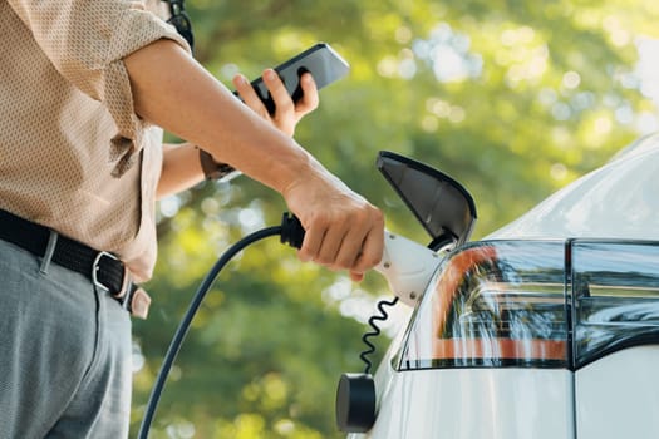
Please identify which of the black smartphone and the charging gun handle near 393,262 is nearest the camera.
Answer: The charging gun handle
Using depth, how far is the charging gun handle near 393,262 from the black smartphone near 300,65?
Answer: 51 centimeters
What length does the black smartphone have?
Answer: 15 centimeters
